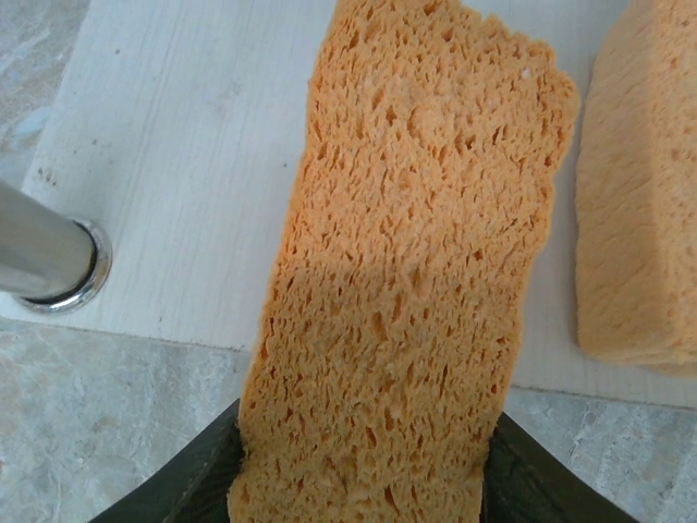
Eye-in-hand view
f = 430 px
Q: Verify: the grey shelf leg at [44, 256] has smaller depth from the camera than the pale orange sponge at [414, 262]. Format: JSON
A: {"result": false}
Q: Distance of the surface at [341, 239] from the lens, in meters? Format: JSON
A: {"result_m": 0.074}
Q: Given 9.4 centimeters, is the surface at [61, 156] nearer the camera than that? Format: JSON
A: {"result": false}
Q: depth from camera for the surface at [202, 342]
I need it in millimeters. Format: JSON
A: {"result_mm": 120}
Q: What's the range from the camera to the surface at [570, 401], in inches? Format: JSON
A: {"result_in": 7.0}
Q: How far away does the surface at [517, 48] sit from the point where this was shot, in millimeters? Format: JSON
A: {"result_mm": 74}
